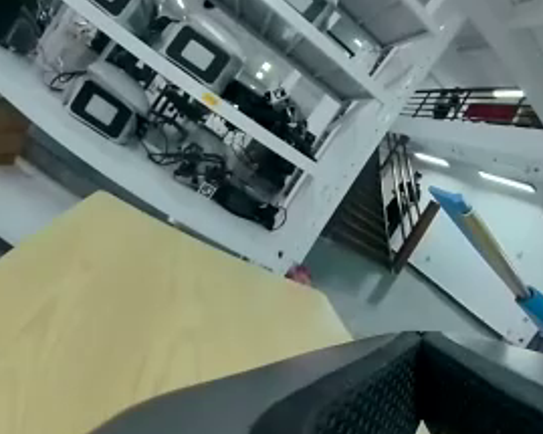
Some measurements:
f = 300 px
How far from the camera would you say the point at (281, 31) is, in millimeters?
1332 millimeters or so.

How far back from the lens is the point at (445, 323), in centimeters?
The point at (445, 323) sits about 375.8 centimeters away.

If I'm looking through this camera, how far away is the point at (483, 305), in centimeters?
Estimated at 371.7 centimeters.

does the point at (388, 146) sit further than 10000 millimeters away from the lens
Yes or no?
no

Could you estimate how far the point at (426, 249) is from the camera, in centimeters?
Looks like 524.1 centimeters.

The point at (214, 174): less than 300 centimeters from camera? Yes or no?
yes

